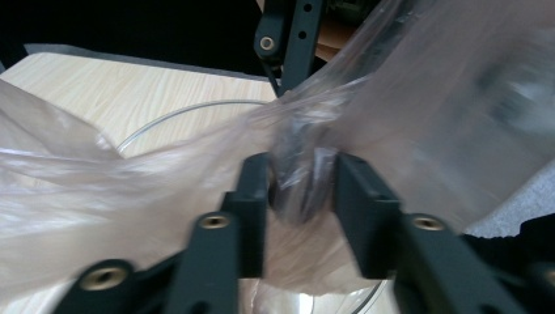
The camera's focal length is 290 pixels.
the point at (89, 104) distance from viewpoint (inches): 16.9
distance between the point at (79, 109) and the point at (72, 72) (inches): 4.3
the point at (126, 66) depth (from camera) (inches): 20.2
